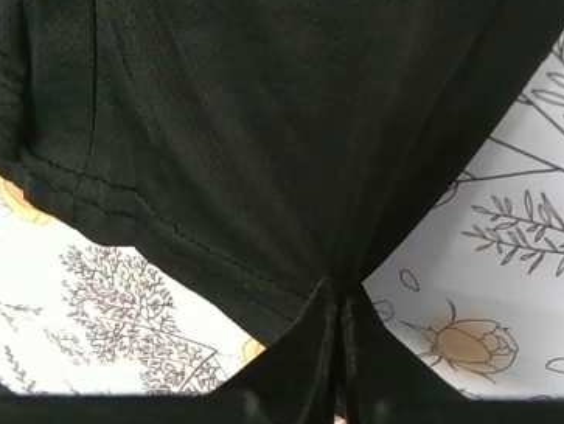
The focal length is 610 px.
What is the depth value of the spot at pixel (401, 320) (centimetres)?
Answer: 14.7
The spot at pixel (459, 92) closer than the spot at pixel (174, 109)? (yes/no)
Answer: Yes.
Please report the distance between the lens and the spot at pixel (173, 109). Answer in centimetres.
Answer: 14.8
